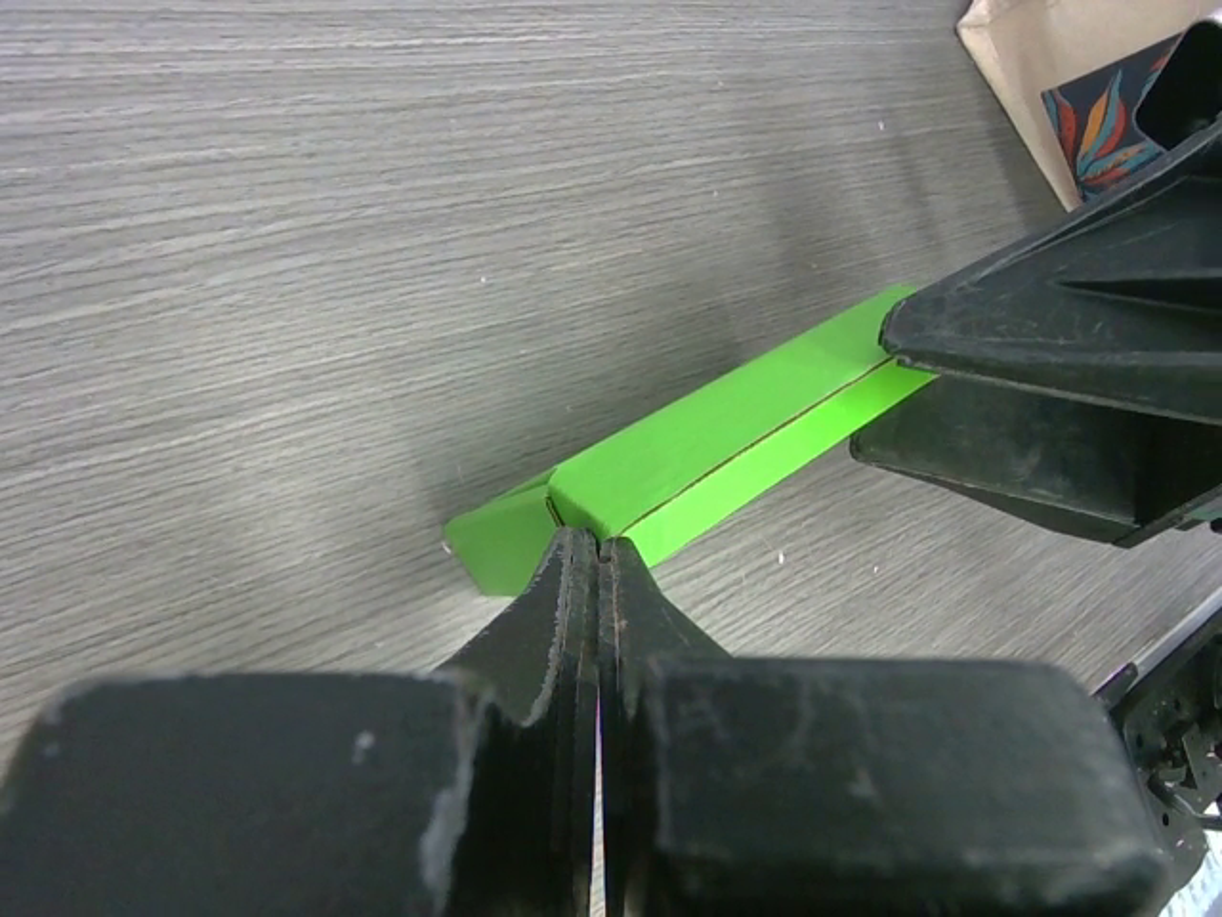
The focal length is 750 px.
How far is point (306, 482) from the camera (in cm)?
20.5
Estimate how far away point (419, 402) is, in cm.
22.3
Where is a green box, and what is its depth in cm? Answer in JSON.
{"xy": [659, 482], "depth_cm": 15.1}
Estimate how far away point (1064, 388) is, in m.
0.154
